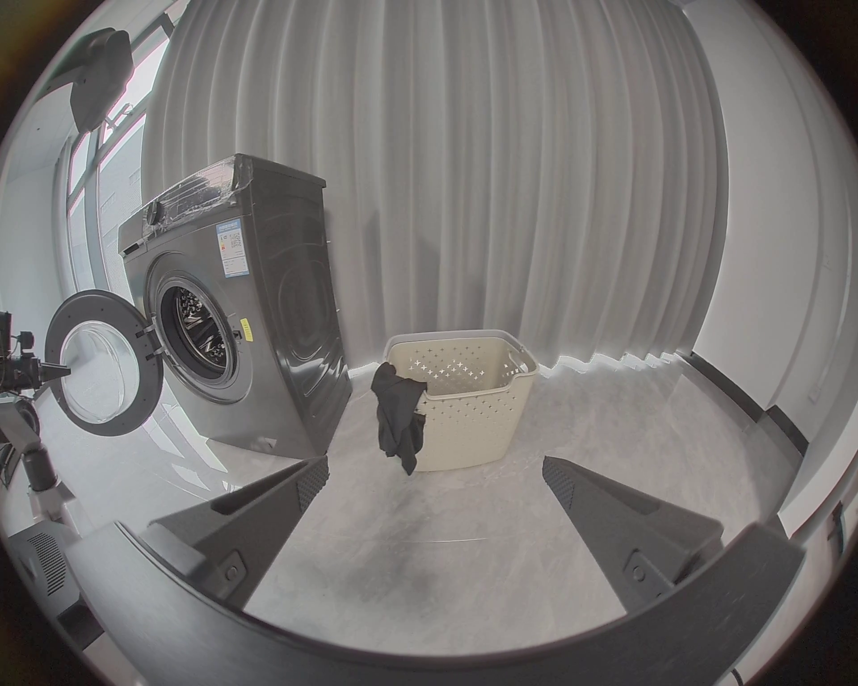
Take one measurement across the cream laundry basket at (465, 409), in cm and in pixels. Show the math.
Physical size ≈ 42.3 cm
Edge pixels: (457, 331), (471, 466)
Apparent size = √((471 − 457)² + (466 − 331)²) = 136 px
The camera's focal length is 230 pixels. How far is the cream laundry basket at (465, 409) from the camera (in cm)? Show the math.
Distance = focal length × physical size ÷ apparent size = 230 × 42.3 ÷ 136 = 71.5 cm
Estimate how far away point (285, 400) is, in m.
0.523
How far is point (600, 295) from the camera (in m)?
0.981
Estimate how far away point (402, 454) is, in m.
0.464
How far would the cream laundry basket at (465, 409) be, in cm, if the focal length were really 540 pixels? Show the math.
Distance = focal length × physical size ÷ apparent size = 540 × 42.3 ÷ 136 = 168.0 cm
